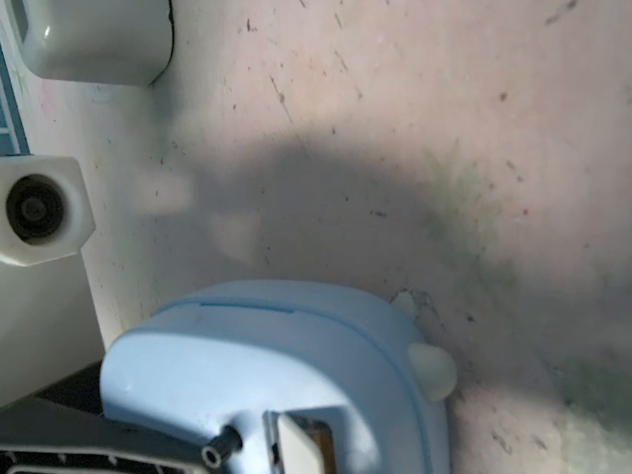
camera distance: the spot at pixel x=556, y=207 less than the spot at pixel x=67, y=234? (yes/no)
yes
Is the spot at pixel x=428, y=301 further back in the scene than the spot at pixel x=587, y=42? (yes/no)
yes
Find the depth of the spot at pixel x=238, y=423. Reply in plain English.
It's about 11.1 cm away.
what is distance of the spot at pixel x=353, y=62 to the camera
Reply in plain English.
Roughly 12.6 cm from the viewpoint.
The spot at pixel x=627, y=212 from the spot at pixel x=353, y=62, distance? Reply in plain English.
Approximately 7.3 cm.
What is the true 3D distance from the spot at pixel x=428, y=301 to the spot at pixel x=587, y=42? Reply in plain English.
About 6.2 cm.
